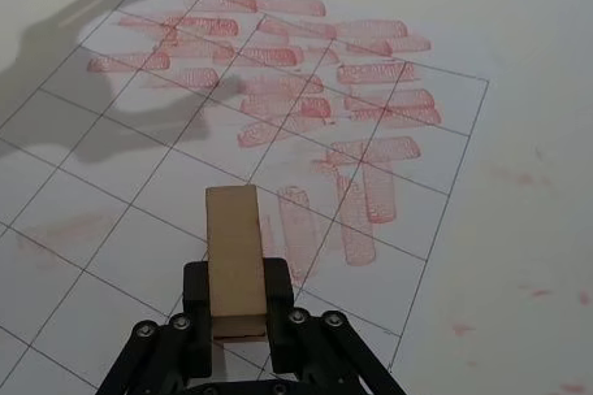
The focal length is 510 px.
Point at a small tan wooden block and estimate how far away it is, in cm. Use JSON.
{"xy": [233, 234], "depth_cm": 16.7}
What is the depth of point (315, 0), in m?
0.287
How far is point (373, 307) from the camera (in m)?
0.194
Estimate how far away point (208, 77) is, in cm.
26.1
